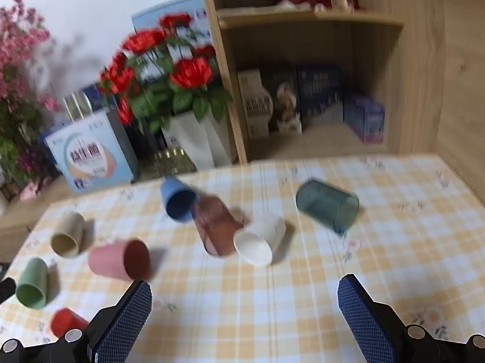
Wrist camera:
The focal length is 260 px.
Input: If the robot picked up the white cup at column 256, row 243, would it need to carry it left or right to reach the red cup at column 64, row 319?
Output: left
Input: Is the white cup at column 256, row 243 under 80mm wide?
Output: yes
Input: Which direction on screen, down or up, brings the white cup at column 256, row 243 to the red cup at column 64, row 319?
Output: down
